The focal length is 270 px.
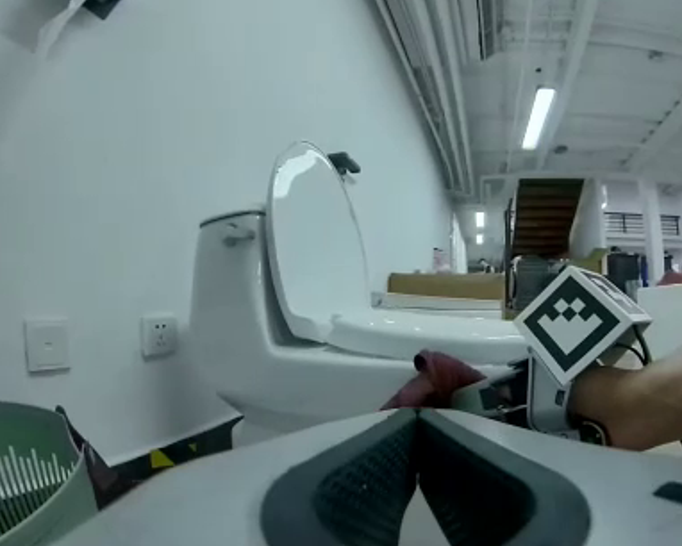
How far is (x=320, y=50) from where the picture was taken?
43.00 inches

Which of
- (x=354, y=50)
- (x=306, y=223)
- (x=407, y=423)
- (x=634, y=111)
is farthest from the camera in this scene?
(x=634, y=111)

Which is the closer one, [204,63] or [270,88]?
[204,63]

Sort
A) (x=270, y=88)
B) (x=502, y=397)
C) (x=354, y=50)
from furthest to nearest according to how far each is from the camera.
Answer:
(x=354, y=50) > (x=270, y=88) > (x=502, y=397)

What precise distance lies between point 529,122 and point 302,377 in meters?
3.526

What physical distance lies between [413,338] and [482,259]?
4865mm

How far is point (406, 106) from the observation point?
2.267m

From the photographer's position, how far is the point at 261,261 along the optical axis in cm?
44.6

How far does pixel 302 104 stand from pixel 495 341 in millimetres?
1144

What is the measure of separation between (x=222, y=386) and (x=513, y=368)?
17.87 inches

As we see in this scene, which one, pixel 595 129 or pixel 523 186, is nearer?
pixel 595 129

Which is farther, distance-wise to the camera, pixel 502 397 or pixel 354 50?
pixel 354 50

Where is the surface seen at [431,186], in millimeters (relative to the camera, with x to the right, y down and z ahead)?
(1124, -1139, 3256)

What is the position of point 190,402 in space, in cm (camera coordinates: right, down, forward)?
(-40.7, 32.7, 65.9)

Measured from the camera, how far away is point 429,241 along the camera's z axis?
10.485 feet

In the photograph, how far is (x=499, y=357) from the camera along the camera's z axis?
0.276 m

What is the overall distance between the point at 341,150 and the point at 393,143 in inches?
34.43

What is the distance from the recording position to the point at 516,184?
3.969m

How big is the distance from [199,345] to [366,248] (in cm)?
125.8

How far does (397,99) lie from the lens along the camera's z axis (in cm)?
204.2

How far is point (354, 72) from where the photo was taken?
138.6cm

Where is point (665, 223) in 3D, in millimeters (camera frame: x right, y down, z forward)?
(5196, -888, 2380)

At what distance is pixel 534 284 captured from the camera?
357.3 cm
